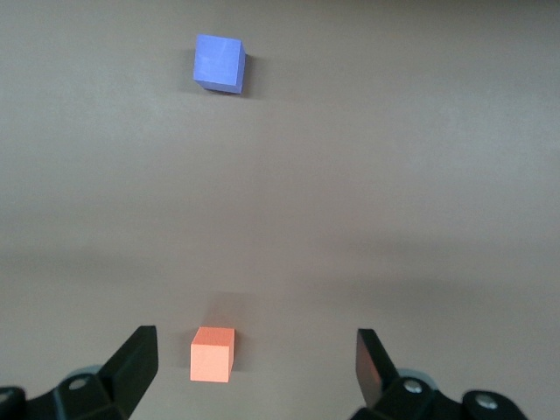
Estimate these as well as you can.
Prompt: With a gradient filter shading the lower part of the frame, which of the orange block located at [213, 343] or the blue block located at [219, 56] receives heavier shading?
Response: The orange block

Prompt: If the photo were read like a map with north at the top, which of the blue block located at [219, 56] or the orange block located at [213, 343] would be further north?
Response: The blue block

